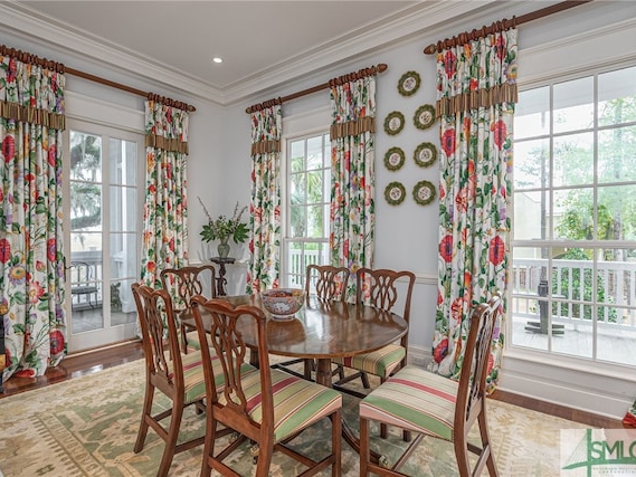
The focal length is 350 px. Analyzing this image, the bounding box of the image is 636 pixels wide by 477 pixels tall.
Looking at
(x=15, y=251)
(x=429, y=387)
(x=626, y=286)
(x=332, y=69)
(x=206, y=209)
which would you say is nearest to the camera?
(x=429, y=387)

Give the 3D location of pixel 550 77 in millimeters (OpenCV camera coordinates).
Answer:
(1788, -1238, 2714)

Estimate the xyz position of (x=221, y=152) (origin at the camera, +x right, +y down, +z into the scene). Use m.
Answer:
(-1.39, -1.24, 5.07)

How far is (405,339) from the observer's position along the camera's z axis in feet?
8.36

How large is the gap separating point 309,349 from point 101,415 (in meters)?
1.84

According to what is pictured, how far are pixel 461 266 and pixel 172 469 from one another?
247 cm

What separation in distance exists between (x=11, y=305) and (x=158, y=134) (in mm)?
2263

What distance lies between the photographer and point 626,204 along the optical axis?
8.29ft

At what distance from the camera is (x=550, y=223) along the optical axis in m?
2.82

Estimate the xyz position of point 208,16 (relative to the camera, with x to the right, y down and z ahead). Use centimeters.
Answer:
(-98, -199, 315)

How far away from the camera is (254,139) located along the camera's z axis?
14.9 feet

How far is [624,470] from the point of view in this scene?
190 centimetres

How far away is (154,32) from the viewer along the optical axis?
11.2ft

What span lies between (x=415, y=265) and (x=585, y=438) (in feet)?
5.54

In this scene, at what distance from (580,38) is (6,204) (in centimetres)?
481

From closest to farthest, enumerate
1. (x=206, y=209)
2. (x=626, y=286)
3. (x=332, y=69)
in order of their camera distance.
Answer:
(x=626, y=286) → (x=332, y=69) → (x=206, y=209)

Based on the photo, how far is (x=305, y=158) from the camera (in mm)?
4312

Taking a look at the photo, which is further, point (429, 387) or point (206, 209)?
point (206, 209)

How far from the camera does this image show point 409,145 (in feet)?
11.1

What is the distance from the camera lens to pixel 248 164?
478 cm

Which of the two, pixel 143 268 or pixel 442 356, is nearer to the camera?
pixel 442 356

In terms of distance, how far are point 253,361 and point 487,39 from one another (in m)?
3.04

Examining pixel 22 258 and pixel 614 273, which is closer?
pixel 614 273
